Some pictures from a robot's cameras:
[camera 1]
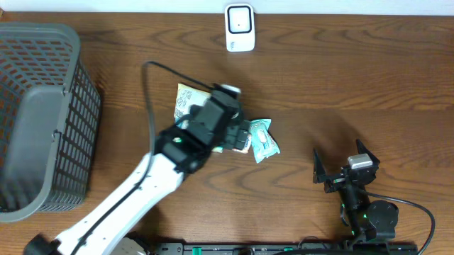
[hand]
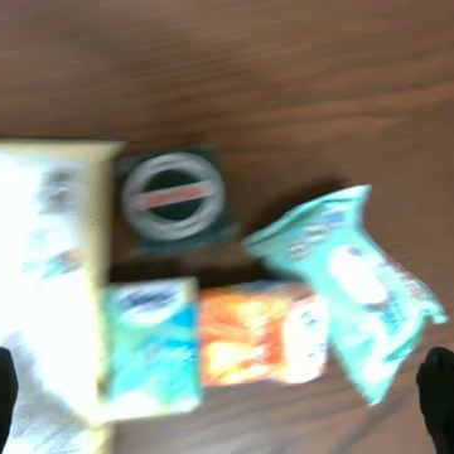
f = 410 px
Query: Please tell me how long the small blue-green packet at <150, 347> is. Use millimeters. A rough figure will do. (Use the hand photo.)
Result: about 74 mm
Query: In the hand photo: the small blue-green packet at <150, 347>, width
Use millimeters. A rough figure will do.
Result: about 50 mm
